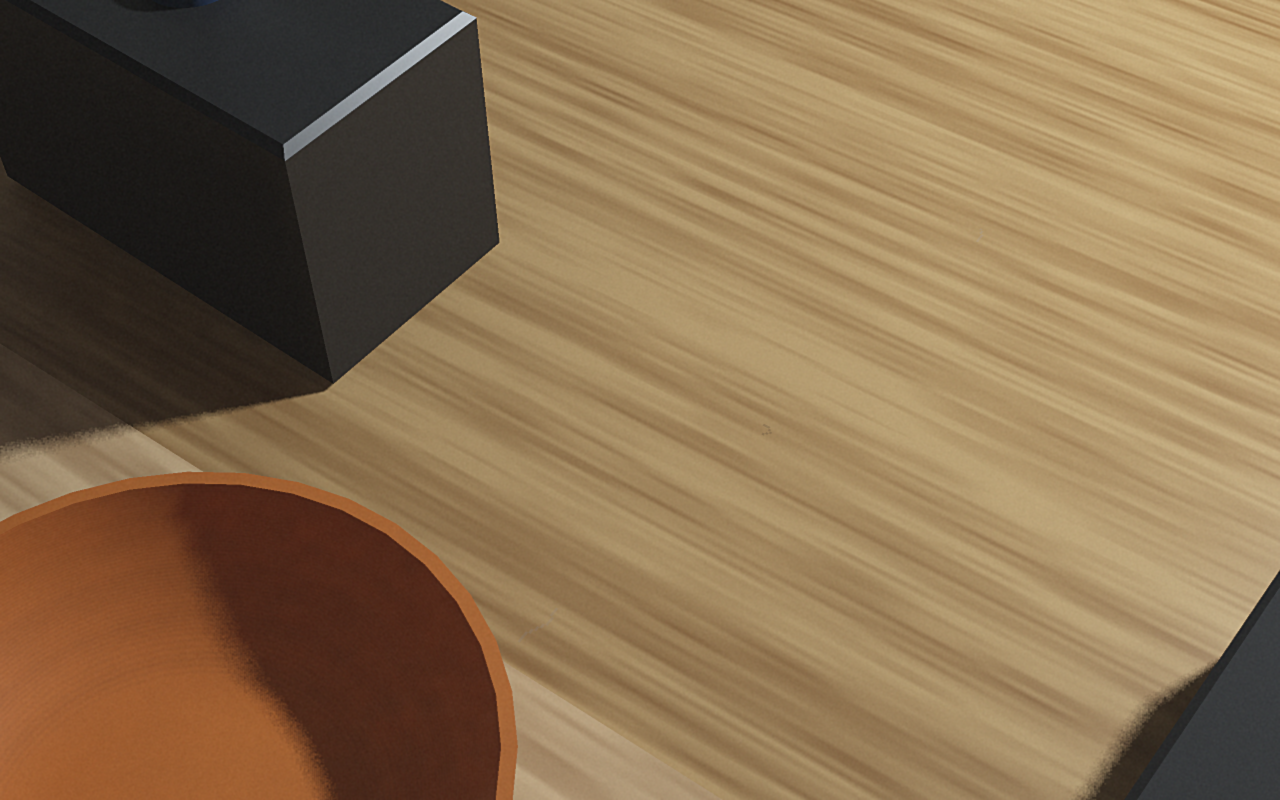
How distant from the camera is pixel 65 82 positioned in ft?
1.358

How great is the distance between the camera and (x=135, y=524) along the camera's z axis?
369mm

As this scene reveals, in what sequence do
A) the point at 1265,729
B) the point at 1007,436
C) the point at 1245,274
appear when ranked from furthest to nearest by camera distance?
the point at 1245,274 → the point at 1007,436 → the point at 1265,729

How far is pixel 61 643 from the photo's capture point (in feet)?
1.200

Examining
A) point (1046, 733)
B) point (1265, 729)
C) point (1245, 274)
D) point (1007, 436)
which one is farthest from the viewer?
point (1245, 274)

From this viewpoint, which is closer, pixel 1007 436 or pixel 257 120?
pixel 257 120

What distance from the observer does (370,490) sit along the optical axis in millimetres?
405

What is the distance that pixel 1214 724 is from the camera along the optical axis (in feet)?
1.060

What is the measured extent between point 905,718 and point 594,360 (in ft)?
0.383

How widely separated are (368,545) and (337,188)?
80 millimetres

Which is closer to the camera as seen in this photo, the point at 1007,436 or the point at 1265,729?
the point at 1265,729

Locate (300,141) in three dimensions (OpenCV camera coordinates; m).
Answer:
(-0.070, -0.053, 0.373)

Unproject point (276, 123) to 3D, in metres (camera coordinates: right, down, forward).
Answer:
(-0.075, -0.057, 0.375)

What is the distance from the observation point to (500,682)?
334 millimetres

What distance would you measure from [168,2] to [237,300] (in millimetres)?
71

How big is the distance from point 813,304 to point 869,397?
0.105ft

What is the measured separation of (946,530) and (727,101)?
0.494ft

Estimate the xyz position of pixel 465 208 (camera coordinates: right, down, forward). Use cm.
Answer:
(-4.2, -4.6, 43.3)

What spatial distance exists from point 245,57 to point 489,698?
0.151 metres

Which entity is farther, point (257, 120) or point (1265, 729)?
point (257, 120)

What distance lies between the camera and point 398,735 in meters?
0.353

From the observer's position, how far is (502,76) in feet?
1.634

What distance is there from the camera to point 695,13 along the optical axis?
1.689ft
